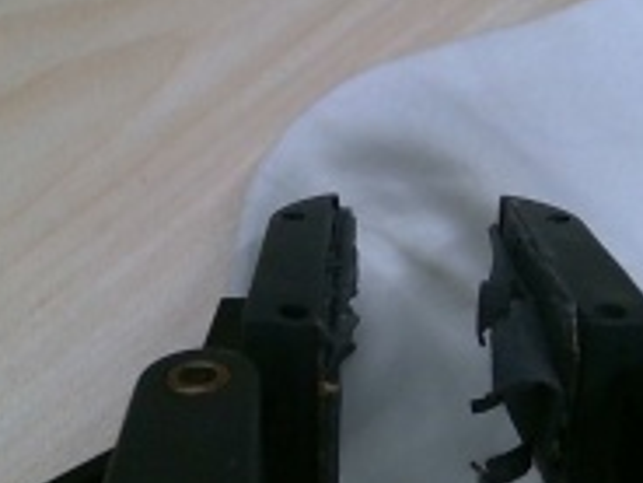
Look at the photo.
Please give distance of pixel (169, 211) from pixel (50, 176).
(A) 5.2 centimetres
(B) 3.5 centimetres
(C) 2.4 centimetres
C
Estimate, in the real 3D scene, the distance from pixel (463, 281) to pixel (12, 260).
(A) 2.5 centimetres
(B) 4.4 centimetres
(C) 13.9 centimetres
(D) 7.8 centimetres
D
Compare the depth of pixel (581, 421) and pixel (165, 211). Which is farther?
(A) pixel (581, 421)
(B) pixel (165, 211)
B
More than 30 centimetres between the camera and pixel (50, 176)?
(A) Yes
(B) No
B
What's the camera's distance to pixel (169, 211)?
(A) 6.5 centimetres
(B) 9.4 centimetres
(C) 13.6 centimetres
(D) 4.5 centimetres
C
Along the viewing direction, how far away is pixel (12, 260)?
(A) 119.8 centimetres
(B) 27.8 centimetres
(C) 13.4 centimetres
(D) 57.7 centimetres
C
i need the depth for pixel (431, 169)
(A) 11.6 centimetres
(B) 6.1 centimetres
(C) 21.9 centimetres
A
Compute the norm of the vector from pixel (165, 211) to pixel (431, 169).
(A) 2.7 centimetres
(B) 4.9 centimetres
B
